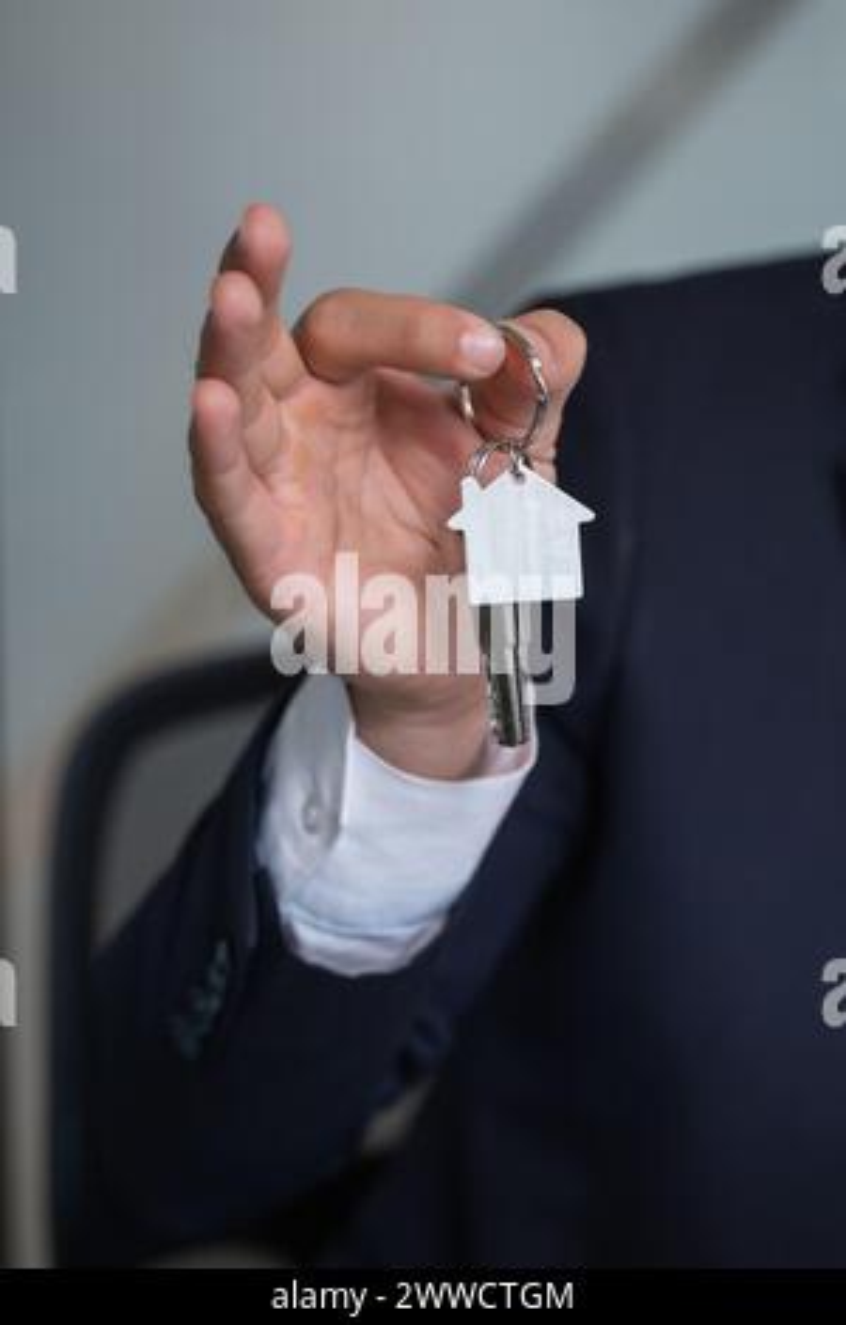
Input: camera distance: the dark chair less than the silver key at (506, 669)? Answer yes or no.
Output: No
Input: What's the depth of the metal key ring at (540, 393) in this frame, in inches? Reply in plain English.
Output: The metal key ring at (540, 393) sits about 25.4 in away.
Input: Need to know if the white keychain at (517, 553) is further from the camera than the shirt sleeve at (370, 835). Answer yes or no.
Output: No
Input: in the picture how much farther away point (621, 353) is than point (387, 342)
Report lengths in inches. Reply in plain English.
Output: 10.2 in behind.
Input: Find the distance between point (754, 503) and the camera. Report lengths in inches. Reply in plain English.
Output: Maybe 34.5 in.
